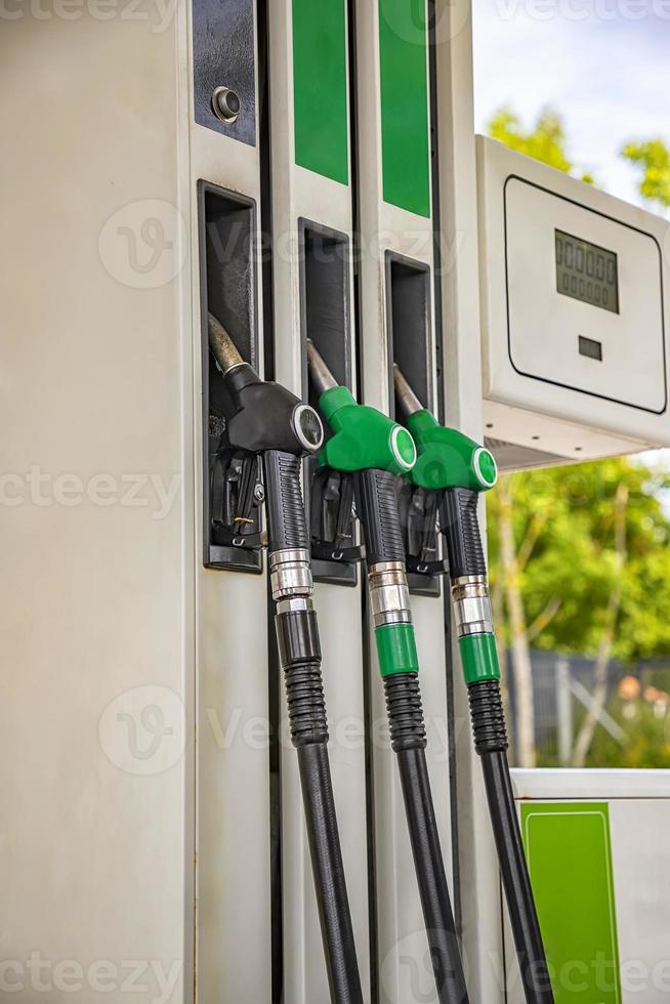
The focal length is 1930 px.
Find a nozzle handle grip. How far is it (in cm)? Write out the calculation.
Pixel: (284, 502)
Edge pixels: (279, 451), (289, 549)
Span in the image = sqrt((289 - 279)^2 + (549 - 451)^2) = 99 px
Real span ≈ 10.6 cm
Depth = focal length * real span / span in the image = 1930 * 10.6 / 99 = 206.6 cm
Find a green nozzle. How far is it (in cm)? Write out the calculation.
Pixel: (359, 429)
Edge pixels: (307, 346), (399, 473)
Span in the image = sqrt((399 - 307)^2 + (473 - 346)^2) = 157 px
Real span ≈ 17.4 cm
Depth = focal length * real span / span in the image = 1930 * 17.4 / 157 = 213.9 cm
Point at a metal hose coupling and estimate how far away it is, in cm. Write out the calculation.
Pixel: (388, 593)
Edge pixels: (385, 561), (392, 623)
Span in the image = sqrt((392 - 385)^2 + (623 - 561)^2) = 62 px
Real span ≈ 6.9 cm
Depth = focal length * real span / span in the image = 1930 * 6.9 / 62 = 214.8 cm
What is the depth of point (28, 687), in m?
2.223
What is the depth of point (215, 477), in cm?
214.0
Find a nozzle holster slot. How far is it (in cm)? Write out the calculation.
Pixel: (241, 317)
Edge pixels: (225, 191), (232, 569)
Span in the image = sqrt((232 - 225)^2 + (569 - 191)^2) = 378 px
Real span ≈ 43.1 cm
Depth = focal length * real span / span in the image = 1930 * 43.1 / 378 = 220.1 cm
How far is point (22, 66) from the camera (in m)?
2.368
